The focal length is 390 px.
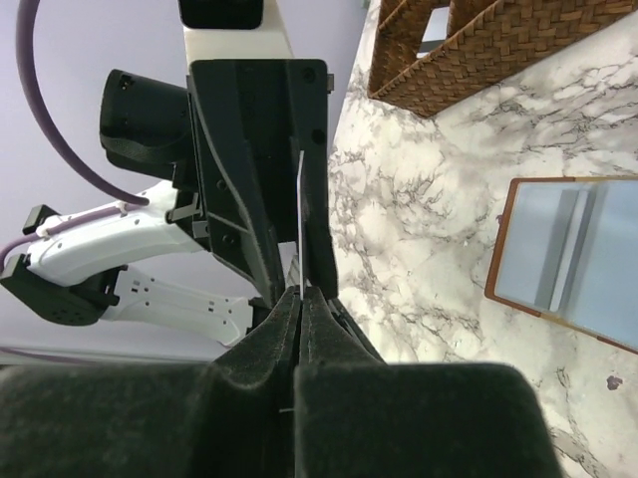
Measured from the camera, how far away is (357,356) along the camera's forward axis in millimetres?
80

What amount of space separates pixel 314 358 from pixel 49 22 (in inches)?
33.40

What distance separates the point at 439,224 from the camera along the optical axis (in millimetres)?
425

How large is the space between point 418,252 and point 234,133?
0.32 meters

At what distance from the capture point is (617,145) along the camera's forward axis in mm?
257

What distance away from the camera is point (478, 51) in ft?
1.08

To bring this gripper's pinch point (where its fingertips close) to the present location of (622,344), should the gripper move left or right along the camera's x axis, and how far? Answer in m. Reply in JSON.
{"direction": "right", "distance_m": 0.181}

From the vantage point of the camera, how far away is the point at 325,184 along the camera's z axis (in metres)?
0.18

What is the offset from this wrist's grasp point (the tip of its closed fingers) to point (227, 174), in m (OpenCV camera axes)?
(-0.037, -0.050, 0.027)

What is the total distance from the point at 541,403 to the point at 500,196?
0.563 ft

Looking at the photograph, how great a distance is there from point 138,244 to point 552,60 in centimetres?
40.1

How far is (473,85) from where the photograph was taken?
1.268 feet

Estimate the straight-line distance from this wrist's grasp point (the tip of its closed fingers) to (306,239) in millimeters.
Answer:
34

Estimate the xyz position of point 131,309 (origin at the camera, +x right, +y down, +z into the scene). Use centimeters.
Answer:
(-23.9, 8.4, 48.5)

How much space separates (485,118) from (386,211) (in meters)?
0.20

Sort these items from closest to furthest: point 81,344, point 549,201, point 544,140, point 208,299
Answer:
1. point 549,201
2. point 544,140
3. point 208,299
4. point 81,344

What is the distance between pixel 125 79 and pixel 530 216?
0.31 m

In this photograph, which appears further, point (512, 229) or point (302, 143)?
point (512, 229)

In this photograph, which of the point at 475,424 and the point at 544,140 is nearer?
the point at 475,424

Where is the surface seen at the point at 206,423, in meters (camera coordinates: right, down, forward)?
(-0.011, 0.017, 0.037)

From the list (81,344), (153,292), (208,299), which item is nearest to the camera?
(153,292)

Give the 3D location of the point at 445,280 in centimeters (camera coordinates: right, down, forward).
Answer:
(12.6, 3.9, 40.0)

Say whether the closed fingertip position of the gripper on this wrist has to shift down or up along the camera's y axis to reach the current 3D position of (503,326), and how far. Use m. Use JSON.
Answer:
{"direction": "down", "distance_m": 0.050}

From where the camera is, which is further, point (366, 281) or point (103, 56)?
point (103, 56)

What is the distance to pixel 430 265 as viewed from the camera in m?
0.43

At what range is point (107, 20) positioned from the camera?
68.7cm

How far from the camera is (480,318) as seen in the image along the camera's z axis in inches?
13.60
